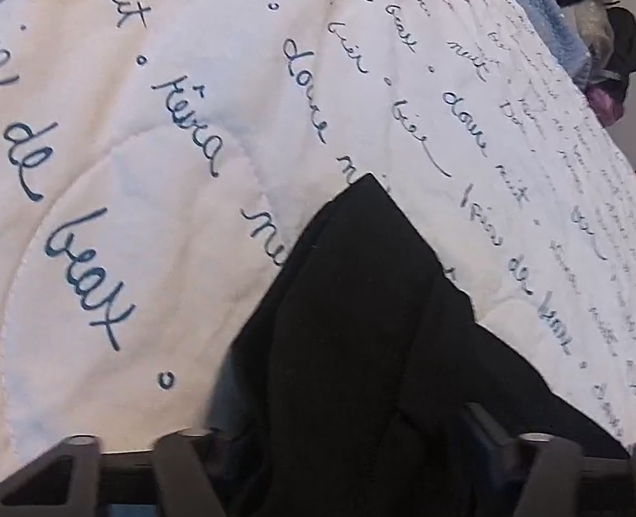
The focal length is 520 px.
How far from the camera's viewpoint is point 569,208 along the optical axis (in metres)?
0.378

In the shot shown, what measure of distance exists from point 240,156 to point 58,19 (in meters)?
0.086

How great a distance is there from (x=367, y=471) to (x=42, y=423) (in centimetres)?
9.3

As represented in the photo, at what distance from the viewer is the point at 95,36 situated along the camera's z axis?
0.525ft

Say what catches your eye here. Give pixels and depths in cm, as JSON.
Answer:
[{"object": "quilt", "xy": [31, 101], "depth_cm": 13.6}, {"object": "black pants", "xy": [359, 311], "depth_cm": 16.6}]

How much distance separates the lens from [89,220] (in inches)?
5.46

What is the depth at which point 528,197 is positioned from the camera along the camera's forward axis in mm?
337

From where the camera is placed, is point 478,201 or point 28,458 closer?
point 28,458

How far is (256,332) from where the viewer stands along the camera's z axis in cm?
15.3

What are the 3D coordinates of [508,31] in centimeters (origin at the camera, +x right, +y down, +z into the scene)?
(20.4, -25.8, 51.1)

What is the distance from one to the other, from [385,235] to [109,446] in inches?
4.53

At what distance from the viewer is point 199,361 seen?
145mm

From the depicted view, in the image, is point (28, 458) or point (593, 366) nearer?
point (28, 458)

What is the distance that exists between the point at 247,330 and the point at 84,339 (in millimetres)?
49

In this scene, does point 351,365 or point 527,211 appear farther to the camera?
point 527,211

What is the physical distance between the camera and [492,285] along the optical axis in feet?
0.859

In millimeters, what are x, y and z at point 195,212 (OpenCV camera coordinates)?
(-40, -15, 165)

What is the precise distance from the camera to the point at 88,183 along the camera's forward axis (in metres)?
0.143
